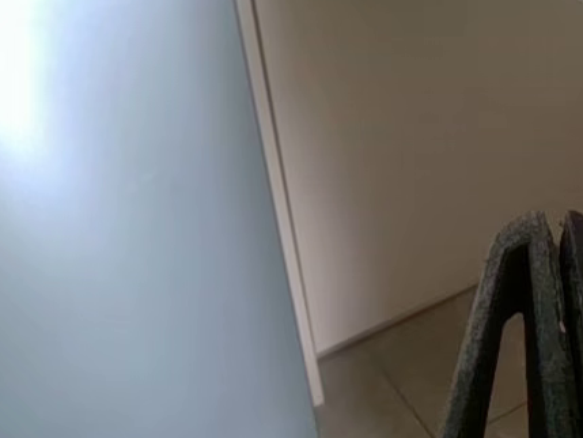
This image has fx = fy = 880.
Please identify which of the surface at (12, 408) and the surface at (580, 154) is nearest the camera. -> surface at (12, 408)
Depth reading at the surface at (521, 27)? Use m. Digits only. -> 0.964
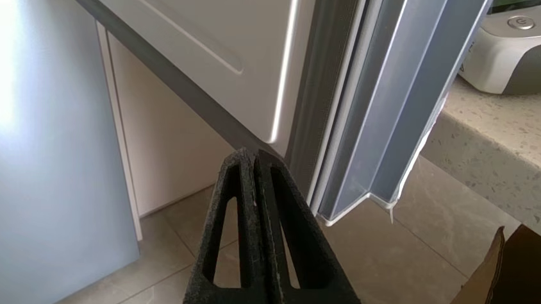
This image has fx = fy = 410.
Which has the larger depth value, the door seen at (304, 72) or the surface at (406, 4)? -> door seen at (304, 72)
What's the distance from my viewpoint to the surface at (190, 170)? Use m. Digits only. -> 1.105
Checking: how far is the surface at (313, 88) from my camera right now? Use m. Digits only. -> 0.225
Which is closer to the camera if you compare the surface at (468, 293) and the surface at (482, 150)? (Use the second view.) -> surface at (482, 150)
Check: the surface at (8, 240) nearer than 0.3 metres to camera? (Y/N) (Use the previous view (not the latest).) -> N.
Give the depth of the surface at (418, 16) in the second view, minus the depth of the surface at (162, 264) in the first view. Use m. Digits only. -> -0.651
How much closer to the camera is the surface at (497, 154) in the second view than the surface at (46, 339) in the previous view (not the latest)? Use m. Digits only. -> 0.559
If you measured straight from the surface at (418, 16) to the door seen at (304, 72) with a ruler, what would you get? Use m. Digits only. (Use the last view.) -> 0.059
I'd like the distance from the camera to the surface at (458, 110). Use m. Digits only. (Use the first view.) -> 0.992
